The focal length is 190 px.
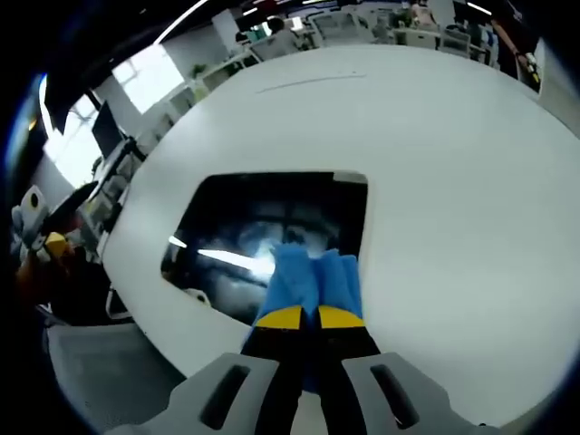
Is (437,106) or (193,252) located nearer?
(193,252)

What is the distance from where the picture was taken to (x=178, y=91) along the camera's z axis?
9.412 ft

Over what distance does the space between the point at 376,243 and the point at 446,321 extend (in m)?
0.086

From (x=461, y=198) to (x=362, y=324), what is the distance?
0.500ft

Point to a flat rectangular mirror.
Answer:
[272, 227]

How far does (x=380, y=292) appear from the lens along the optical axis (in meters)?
0.122

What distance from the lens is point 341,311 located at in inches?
3.83

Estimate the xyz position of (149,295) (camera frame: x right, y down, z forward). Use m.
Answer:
(-0.203, 0.100, 0.182)

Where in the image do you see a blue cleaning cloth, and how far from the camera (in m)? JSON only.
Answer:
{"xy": [308, 281], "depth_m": 0.113}

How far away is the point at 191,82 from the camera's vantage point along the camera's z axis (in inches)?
102.83

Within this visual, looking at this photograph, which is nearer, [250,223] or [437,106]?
[250,223]

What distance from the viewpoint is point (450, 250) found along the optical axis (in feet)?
0.386

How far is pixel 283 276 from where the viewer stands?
11.9 centimetres

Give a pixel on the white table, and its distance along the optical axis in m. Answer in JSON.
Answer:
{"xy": [453, 163], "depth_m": 0.154}

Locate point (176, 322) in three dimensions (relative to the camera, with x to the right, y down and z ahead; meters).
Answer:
(-0.133, 0.108, 0.153)

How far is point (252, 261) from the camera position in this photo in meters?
0.160

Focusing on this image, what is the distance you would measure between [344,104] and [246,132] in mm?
173

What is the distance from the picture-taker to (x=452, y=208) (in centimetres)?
13.3

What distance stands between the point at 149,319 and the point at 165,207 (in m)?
0.187

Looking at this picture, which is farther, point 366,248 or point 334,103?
point 334,103
